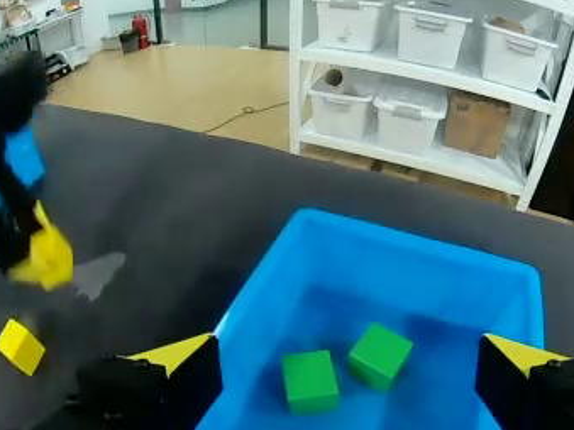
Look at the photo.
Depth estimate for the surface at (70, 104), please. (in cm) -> 261.3 centimeters.
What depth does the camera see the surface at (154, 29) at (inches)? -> 136.9 inches.
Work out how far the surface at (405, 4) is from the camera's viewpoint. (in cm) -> 117.7 centimeters.
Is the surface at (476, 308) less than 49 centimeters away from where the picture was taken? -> Yep.
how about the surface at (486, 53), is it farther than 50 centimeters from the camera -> Yep.
